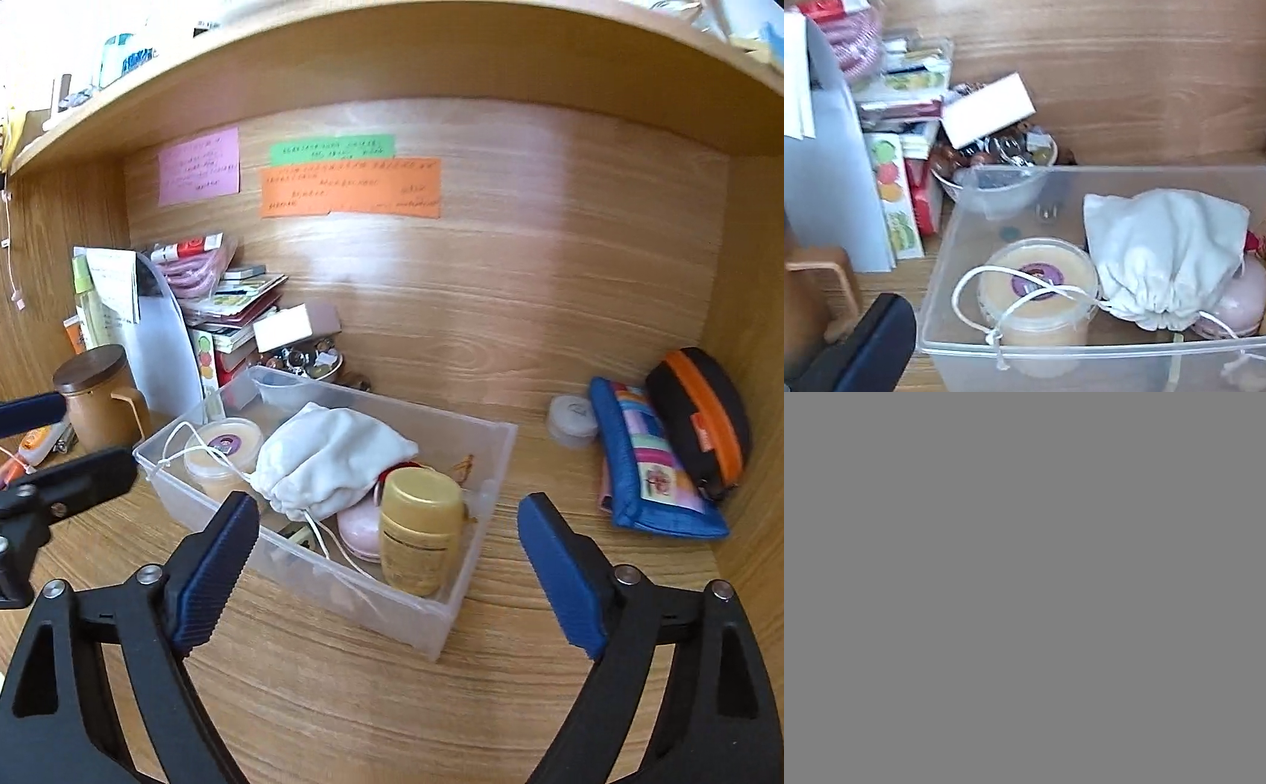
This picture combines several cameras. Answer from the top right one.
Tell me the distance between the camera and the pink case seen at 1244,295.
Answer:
That's 25.5 cm.
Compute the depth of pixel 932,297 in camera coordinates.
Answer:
About 23.7 cm.
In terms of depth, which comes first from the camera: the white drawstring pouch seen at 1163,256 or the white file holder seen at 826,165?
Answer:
Should be the white drawstring pouch.
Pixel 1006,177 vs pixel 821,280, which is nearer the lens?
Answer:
Pixel 821,280 is the nearer one.
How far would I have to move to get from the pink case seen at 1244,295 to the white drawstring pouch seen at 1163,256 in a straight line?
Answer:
7.1 cm
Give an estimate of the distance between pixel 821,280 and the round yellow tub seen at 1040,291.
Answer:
14.1 cm or so.
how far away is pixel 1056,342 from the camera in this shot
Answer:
Maybe 23.0 cm.
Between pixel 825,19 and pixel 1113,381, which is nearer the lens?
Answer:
Pixel 1113,381 is nearer the lens.
